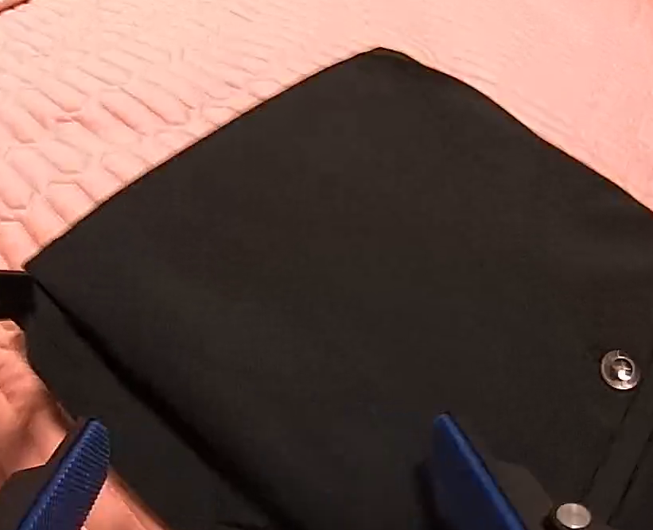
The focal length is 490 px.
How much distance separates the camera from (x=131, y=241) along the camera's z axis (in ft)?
0.744

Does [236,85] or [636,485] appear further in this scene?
[236,85]

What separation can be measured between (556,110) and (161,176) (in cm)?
30.5

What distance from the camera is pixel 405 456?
0.565 feet

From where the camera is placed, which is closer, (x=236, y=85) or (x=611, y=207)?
(x=611, y=207)

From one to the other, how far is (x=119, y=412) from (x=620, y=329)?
0.238m

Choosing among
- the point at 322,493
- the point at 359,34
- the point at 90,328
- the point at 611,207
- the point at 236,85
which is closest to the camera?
the point at 322,493

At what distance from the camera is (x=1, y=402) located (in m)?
0.180

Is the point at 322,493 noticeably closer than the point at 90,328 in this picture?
Yes

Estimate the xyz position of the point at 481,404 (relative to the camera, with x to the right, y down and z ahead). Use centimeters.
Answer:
(6.4, 5.6, 18.9)

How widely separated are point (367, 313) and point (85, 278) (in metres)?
0.130

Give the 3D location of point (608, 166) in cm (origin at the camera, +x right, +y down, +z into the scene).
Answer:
(20.9, -7.3, 31.6)

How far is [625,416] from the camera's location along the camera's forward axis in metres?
0.188

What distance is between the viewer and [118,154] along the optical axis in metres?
0.279

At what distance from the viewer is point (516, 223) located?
0.252 metres

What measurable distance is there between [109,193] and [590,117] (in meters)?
0.367

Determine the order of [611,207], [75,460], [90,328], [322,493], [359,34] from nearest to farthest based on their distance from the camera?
[75,460] → [322,493] → [90,328] → [611,207] → [359,34]

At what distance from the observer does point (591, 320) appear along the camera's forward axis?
0.218m

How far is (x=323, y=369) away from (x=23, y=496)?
13.2 cm

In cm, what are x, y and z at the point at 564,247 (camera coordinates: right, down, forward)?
(12.9, -1.1, 24.5)

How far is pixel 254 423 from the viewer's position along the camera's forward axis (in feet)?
0.575

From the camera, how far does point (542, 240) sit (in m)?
0.247

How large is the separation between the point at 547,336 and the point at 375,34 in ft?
1.027
